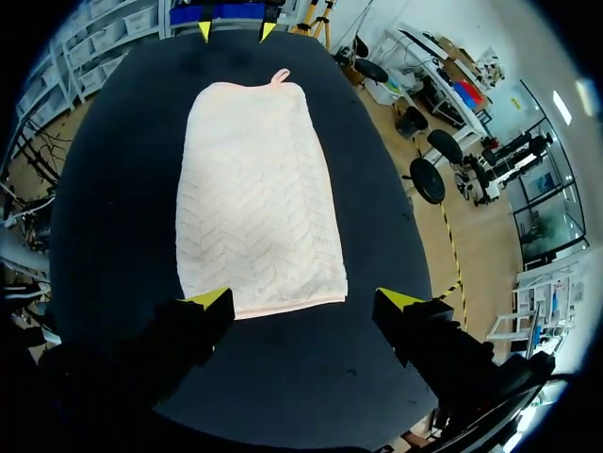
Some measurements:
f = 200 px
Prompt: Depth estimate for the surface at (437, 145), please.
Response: 0.931 m

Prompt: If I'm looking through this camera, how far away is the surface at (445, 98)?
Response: 1.764 m

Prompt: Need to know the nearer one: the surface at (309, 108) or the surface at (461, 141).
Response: the surface at (309, 108)

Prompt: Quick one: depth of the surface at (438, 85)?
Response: 1.055 m

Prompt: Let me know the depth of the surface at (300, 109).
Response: 0.289 m

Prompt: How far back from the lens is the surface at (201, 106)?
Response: 0.241 m

